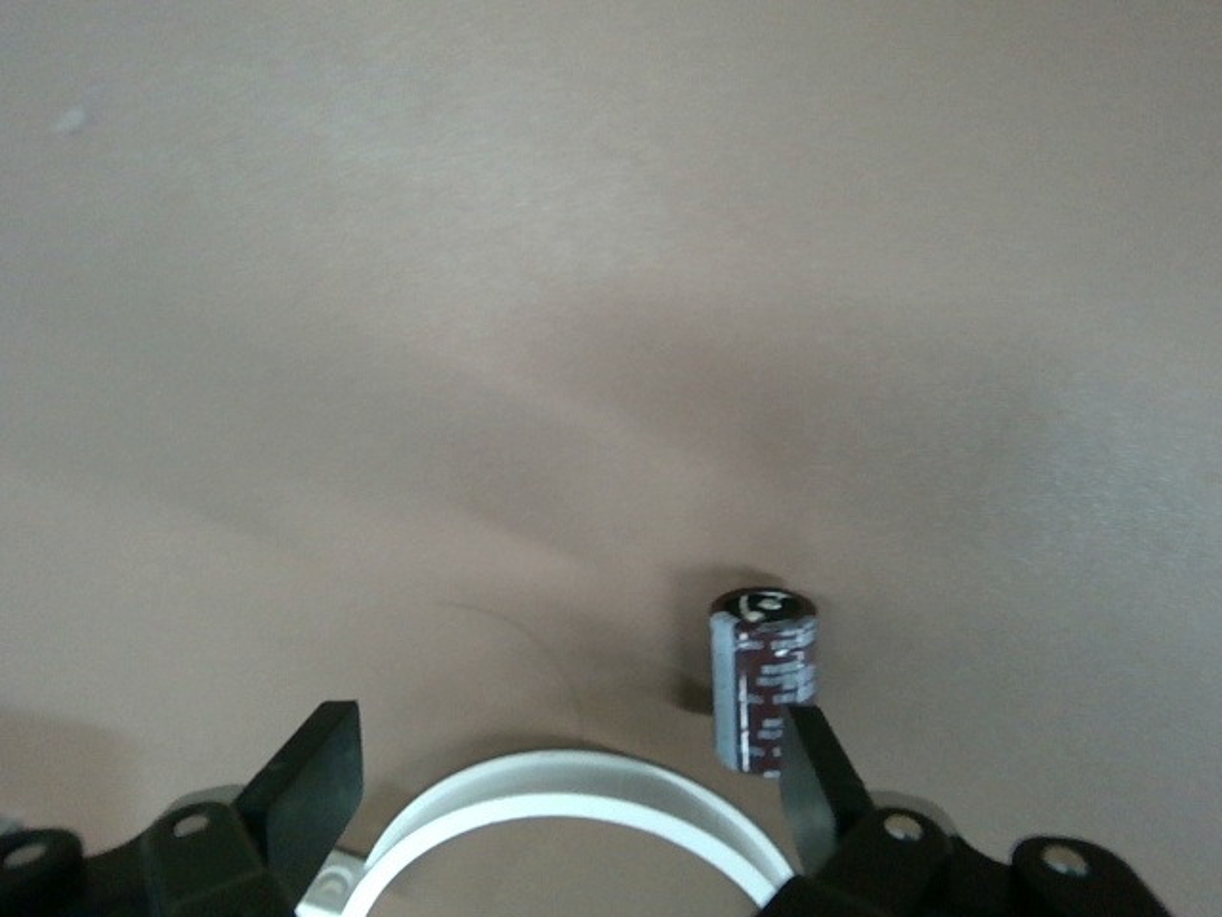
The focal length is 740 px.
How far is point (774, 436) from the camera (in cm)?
21.3
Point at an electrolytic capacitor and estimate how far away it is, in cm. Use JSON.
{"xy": [766, 629], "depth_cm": 20.1}
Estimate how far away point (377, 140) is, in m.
0.20
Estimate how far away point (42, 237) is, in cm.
21.8
